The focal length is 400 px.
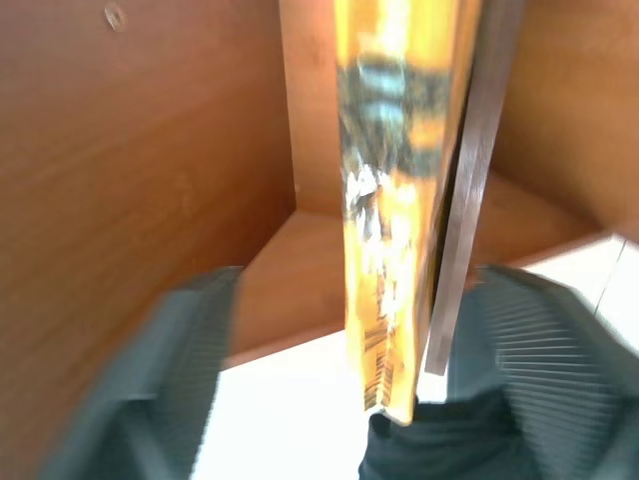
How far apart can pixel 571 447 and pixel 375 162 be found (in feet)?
0.222

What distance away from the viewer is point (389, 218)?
99mm

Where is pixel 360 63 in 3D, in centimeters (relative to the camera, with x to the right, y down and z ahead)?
(0.9, -3.8, 8.3)

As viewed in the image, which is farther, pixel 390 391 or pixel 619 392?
pixel 390 391

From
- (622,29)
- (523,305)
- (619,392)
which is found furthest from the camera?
(622,29)

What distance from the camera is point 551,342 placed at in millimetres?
74

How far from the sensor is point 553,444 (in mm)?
71

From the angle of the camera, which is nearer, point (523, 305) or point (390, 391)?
point (523, 305)

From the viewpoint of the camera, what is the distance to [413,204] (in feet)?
0.323

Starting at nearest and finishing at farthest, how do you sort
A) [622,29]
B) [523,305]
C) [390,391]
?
1. [523,305]
2. [390,391]
3. [622,29]

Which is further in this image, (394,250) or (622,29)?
(622,29)

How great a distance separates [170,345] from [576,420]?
7.1 cm

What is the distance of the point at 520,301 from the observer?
8.5 centimetres

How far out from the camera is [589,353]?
66 mm

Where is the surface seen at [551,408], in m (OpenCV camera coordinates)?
(0.043, 0.031, 0.072)

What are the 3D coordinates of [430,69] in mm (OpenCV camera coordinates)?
(24, -37, 83)

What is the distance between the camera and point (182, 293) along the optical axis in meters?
0.080

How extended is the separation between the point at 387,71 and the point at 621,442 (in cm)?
7.8

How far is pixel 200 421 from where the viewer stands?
0.075 m

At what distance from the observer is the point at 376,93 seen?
86 mm

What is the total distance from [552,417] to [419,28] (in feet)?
0.261

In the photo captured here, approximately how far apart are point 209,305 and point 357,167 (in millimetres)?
46
